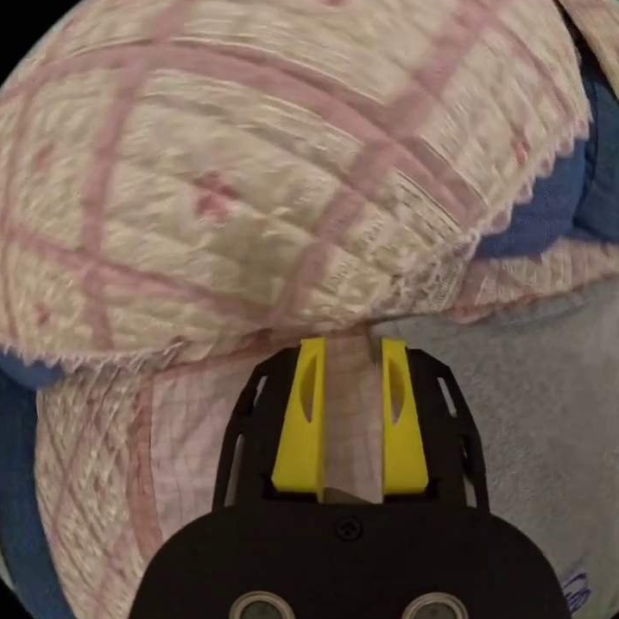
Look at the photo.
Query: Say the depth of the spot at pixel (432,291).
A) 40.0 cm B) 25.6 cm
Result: B
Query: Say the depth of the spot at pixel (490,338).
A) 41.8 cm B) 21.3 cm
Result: B
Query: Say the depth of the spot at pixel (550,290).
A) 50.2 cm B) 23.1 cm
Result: B
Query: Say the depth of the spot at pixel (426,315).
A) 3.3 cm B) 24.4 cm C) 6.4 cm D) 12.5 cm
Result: B
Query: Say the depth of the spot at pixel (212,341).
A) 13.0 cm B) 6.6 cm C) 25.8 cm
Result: C
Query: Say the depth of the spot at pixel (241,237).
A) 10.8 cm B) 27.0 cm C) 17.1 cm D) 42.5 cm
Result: C
